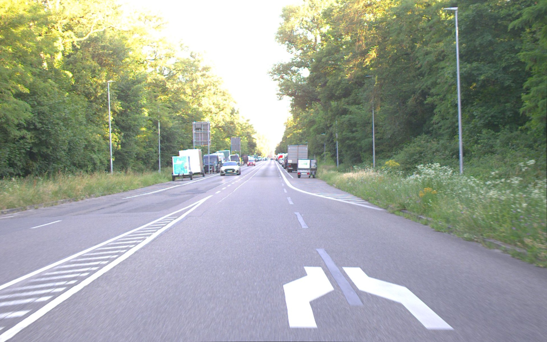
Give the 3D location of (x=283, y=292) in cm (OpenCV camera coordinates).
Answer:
(14, 148, 1167)

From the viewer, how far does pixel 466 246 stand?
1856 cm

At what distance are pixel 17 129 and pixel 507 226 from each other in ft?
123

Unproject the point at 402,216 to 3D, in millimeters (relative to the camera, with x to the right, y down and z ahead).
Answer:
(3825, 1411, 28444)

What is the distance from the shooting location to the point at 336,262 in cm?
1538

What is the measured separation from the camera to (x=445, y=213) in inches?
999

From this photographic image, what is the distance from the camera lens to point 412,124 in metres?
75.6

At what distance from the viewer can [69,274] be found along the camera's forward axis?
13.7 meters

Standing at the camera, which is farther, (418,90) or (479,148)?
(418,90)

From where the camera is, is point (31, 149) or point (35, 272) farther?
point (31, 149)

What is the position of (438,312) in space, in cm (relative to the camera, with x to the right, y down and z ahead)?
(178, 154, 1041)

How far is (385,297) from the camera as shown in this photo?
37.5 feet

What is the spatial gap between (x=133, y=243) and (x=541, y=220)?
778 cm

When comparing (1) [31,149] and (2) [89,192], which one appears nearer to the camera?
(2) [89,192]

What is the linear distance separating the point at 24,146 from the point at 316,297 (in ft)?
147

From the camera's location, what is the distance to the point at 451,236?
21.0 m

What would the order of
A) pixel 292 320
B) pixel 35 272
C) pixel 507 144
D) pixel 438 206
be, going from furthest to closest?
pixel 507 144 > pixel 438 206 > pixel 35 272 > pixel 292 320

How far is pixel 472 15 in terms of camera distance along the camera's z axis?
50333mm

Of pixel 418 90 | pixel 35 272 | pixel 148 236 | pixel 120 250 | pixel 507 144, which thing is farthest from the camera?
pixel 418 90

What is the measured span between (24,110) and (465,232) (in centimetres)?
4006

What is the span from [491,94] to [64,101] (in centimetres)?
2406

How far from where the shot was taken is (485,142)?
50918 millimetres

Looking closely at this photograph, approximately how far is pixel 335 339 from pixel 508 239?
31.5 ft
